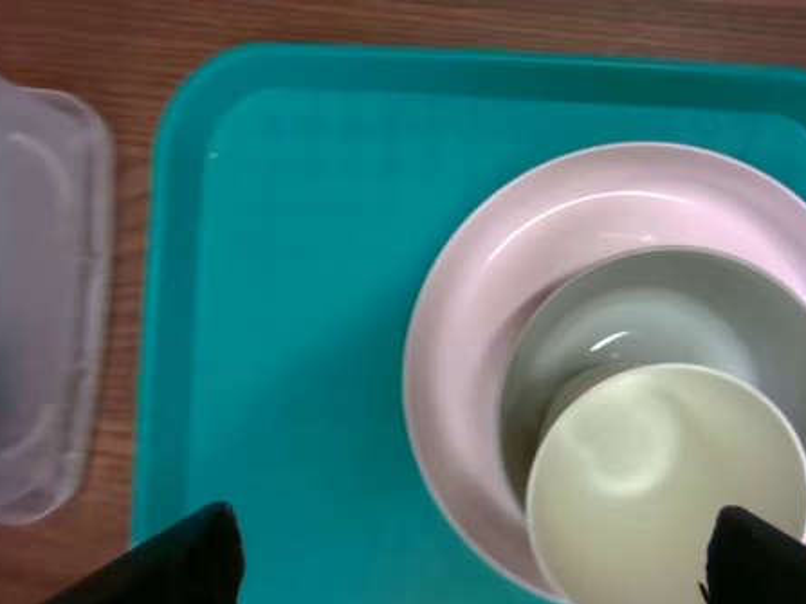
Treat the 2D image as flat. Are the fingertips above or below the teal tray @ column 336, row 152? The fingertips appear below the teal tray @ column 336, row 152 in the 2D image.
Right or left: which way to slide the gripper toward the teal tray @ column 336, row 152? Easy: left.
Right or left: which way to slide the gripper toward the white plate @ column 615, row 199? Easy: right.
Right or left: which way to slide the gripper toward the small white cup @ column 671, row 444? Easy: right.
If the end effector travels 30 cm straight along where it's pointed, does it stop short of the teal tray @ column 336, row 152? no
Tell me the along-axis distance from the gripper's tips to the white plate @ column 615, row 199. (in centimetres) I'd say 16.2 cm.
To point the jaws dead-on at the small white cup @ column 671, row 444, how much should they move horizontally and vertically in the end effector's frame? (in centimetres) Shift 8.1 cm to the right and 7.4 cm down.
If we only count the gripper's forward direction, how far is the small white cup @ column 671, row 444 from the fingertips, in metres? Looks like 0.127 m.
